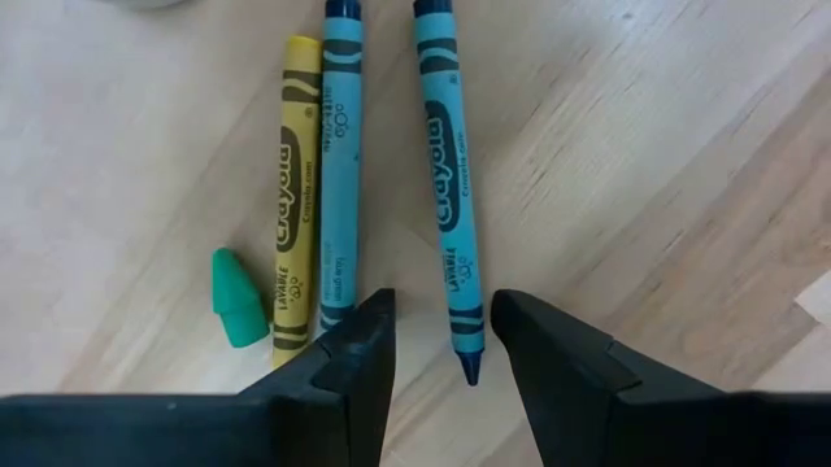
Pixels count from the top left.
alignment offset from the tool axis to the green stub ... 5.4 cm to the left, then 0.6 cm up
the green stub camera range ... 10.3 cm
